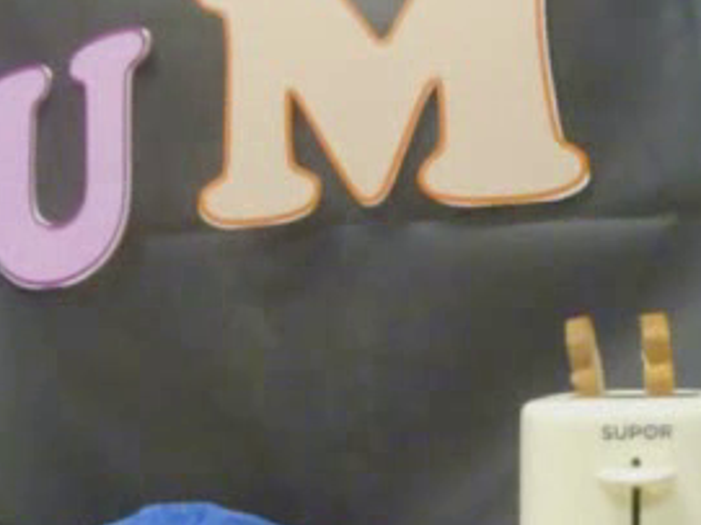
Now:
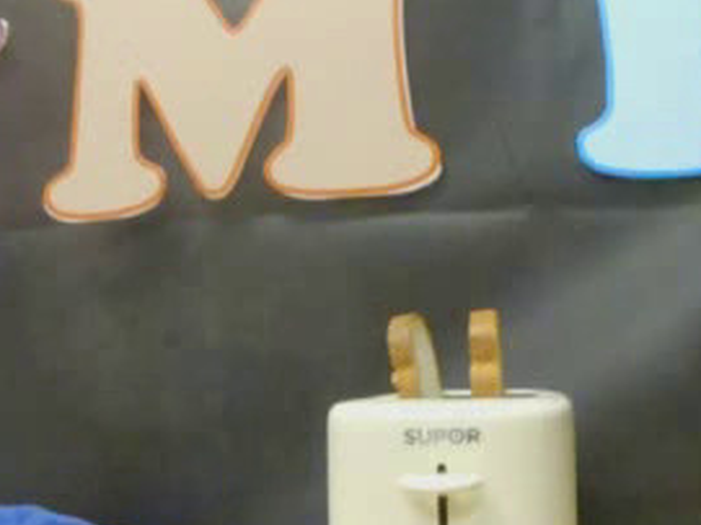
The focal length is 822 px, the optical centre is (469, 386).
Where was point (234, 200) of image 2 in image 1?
[388, 207]
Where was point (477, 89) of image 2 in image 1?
[621, 99]
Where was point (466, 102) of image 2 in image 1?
[612, 111]
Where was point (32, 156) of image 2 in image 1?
[183, 163]
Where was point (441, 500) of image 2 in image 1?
[634, 492]
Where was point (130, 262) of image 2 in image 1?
[284, 267]
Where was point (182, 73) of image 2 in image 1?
[332, 83]
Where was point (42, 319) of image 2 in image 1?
[194, 322]
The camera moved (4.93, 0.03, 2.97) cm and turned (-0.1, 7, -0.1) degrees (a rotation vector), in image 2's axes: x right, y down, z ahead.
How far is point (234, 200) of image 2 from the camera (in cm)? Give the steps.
Match in image 1: (388, 207)
Lens distortion: too large to triangulate
Depth ~ 73.2 cm
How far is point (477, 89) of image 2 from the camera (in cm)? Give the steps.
Match in image 1: (621, 99)
Lens distortion: too large to triangulate
Depth ~ 71.5 cm
